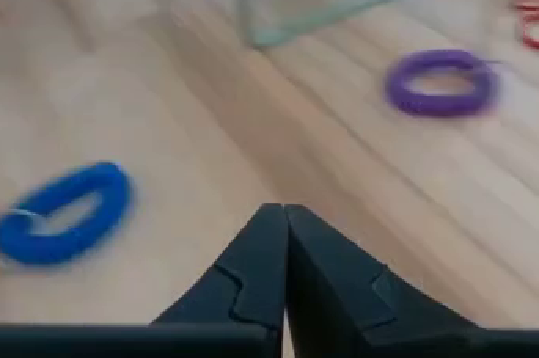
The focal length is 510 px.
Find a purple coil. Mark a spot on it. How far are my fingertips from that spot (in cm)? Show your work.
Where the fingertips would meet: pixel (291, 223), depth: about 10.9 cm
Purple coil: pixel (415, 102), depth: about 24.4 cm
Forward = object depth - fingertip depth = 24.4 - 10.9 = 13.5 cm
Right of the fingertips: about 7.3 cm
Down from the fingertips: about -3.5 cm
Straight-line distance = sqrt(forward^2 + right^2 + down^2) = sqrt(13.5^2 + 7.3^2 + (-3.5)^2) = 15.7 cm
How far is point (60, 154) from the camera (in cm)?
24.9
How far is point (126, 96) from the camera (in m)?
0.279
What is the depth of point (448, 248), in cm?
18.7
